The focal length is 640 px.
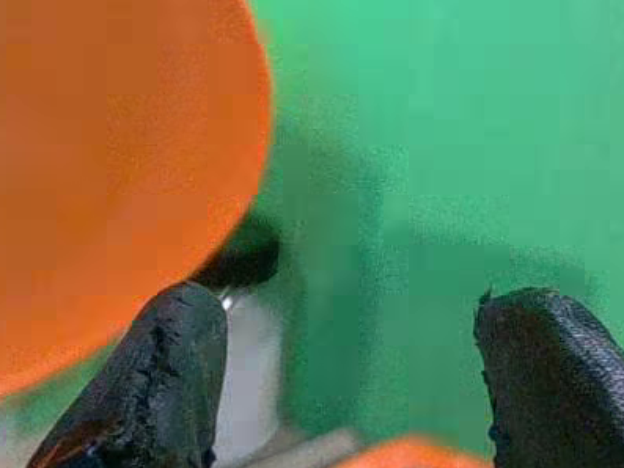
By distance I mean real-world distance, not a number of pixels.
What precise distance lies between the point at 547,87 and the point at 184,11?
0.18 meters

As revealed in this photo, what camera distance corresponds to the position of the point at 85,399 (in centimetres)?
6.8

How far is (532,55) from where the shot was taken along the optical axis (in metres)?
0.32

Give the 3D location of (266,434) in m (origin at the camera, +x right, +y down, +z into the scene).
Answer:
(-0.032, 0.143, 0.449)

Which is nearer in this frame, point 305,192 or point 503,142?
point 503,142

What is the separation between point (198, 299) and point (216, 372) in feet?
0.04

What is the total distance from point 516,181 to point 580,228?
4.1 centimetres

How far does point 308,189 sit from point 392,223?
0.233 ft

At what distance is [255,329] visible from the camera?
1.376ft

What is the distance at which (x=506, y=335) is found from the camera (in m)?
0.09

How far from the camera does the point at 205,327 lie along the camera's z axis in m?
0.09

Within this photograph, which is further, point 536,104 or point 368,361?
point 368,361

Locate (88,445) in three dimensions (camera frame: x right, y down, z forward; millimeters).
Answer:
(-21, 20, 60)

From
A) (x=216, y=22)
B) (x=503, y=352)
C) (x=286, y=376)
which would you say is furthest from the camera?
(x=286, y=376)

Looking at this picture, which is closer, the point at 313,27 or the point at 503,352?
the point at 503,352

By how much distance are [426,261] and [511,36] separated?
13.5 centimetres

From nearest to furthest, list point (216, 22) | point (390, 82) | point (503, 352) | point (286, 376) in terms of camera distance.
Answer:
1. point (503, 352)
2. point (216, 22)
3. point (390, 82)
4. point (286, 376)

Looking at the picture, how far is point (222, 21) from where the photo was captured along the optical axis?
0.939ft

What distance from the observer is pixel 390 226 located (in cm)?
40.2

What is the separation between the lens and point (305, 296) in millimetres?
462

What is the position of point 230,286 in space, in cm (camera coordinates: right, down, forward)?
(-5.1, 3.3, 39.5)

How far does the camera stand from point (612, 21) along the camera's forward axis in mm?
295

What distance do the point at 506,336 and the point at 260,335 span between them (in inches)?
13.48
